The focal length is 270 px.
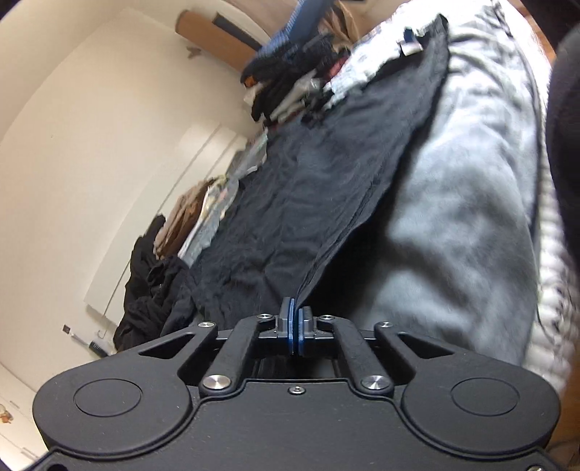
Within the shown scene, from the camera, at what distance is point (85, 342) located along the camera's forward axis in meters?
1.534

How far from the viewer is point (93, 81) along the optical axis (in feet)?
5.085

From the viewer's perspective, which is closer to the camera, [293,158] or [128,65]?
[293,158]

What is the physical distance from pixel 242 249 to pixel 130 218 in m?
1.716

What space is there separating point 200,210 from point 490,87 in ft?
5.182

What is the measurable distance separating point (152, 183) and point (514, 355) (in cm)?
212.5

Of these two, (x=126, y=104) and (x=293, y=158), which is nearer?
(x=293, y=158)

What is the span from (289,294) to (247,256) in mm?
178

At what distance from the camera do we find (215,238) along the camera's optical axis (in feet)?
2.430

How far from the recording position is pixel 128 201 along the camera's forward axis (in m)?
1.736

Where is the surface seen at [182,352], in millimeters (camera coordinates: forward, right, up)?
(74, -36, -35)

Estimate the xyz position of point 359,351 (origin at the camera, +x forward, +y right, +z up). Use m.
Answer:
(0.079, 0.020, -0.035)

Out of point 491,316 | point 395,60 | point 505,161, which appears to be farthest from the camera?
point 395,60

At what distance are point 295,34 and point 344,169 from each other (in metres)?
0.764

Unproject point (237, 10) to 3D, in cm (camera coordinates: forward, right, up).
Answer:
(149.0, -45.7, 175.3)

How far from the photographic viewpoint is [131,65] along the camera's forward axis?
1.701 metres

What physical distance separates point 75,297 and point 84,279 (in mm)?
173

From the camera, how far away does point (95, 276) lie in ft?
5.171

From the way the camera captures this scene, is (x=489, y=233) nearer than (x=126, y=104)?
Yes

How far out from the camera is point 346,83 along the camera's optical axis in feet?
1.860

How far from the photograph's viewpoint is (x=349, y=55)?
804 mm

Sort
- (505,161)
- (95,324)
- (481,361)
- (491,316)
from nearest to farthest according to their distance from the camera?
(481,361) < (491,316) < (505,161) < (95,324)

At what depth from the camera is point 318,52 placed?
2.421 ft
